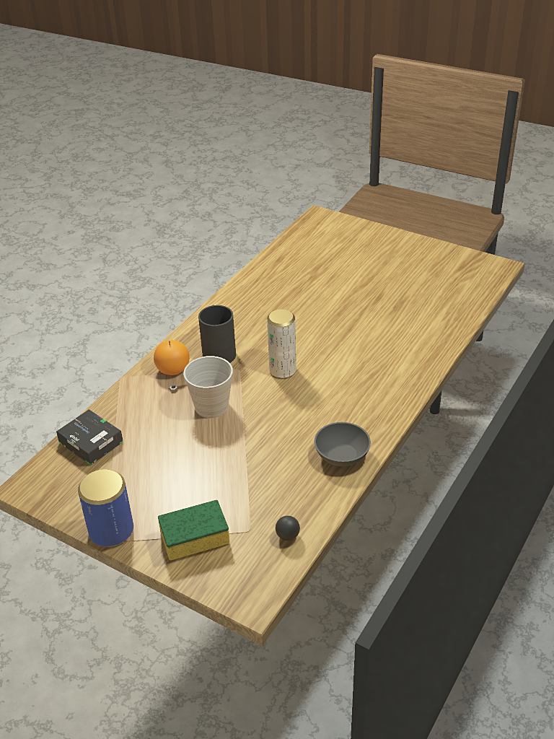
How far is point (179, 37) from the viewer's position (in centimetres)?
470.7

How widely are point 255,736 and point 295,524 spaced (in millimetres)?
689

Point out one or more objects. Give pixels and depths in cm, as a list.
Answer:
- ball [287, 527]: 143.8 cm
- can [281, 343]: 171.1 cm

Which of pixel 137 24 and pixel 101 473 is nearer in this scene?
pixel 101 473

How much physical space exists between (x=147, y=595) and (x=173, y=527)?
800 millimetres

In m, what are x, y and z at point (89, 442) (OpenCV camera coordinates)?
(-0.333, 0.130, 1.605)

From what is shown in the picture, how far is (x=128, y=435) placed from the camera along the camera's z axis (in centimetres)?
165.9

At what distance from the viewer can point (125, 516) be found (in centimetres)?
144.1

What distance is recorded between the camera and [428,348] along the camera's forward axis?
1.829m

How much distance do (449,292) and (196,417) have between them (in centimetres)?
65.0

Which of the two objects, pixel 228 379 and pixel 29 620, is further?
pixel 29 620

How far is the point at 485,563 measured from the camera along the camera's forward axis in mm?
1806

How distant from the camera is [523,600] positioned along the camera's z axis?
2128mm

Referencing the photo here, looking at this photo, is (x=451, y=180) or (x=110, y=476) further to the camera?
(x=451, y=180)

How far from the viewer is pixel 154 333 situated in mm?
2958

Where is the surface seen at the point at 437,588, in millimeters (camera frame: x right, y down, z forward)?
(257, 350, 1449)

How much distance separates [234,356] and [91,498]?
51.9 centimetres

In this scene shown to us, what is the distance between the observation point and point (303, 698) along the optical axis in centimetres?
195.4
